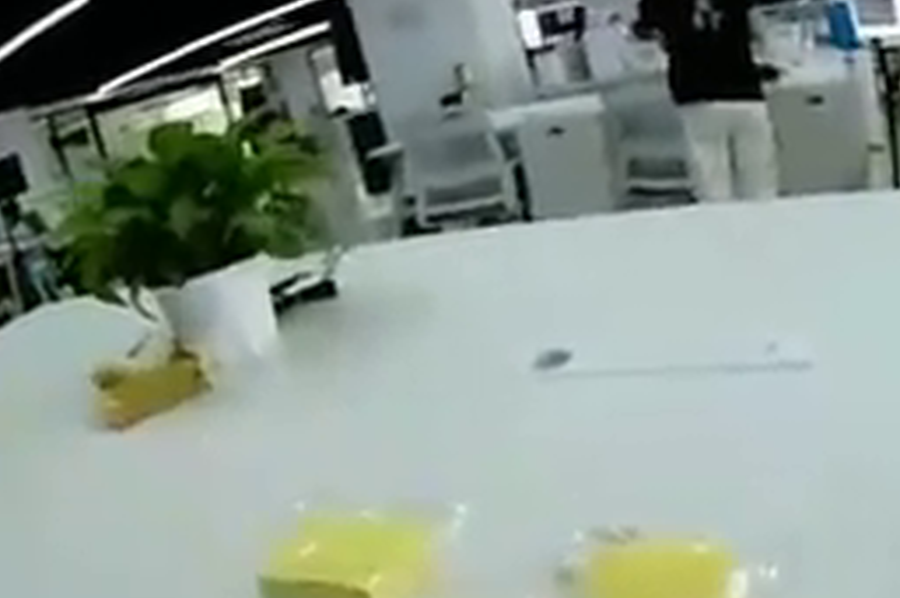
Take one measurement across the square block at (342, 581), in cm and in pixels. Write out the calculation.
Actual size ≈ 9.8 cm
Endpoints: (260, 575), (424, 587)
Size in the image = sqrt((424 - 260)^2 + (587 - 575)^2) = 164 px
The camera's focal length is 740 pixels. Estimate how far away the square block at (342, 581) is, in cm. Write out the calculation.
Depth = focal length * actual size / size in the image = 740 * 9.8 / 164 = 44.2 cm
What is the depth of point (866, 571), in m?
0.32
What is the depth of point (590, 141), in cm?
304.7
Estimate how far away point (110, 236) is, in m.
0.87
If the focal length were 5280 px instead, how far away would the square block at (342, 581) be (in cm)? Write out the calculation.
Depth = focal length * actual size / size in the image = 5280 * 9.8 / 164 = 315.5 cm
